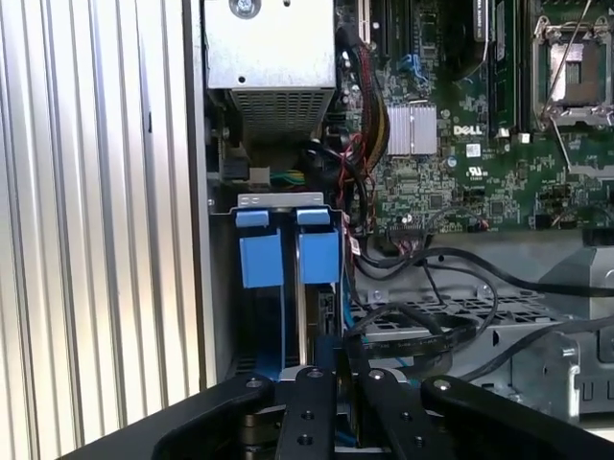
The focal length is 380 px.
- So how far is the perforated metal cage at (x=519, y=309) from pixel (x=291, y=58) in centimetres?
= 26.2
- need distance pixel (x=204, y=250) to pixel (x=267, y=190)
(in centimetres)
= 7.7
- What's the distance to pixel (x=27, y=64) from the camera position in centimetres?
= 31.9
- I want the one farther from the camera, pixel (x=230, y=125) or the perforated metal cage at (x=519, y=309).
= perforated metal cage at (x=519, y=309)
